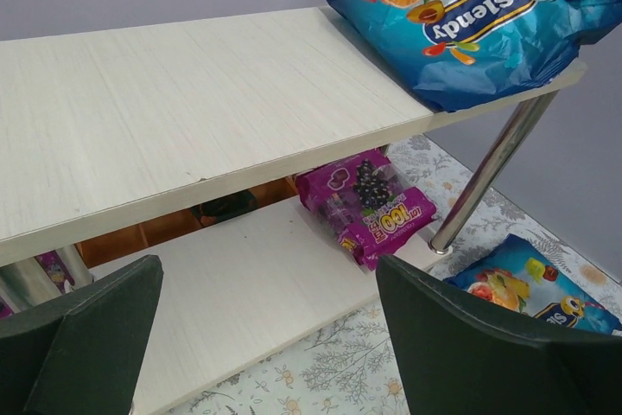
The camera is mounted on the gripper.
Input: Toward the magenta bag at (375, 211), does the silver post at (520, 124) need to move up or down in the image?
Output: down
Input: Gripper needs to line up with the magenta bag at (375, 211). Right or left?
Output: right
Input: Someone wants to drag the silver post at (520, 124) to the magenta bag at (375, 211). Do they drag it right or left in the picture?
Output: left
Input: Is it true that advancing the gripper 500 mm would make its fingertips undershoot the magenta bag at (375, 211)? Write 1 for yes and 0 for no.
Output: 0
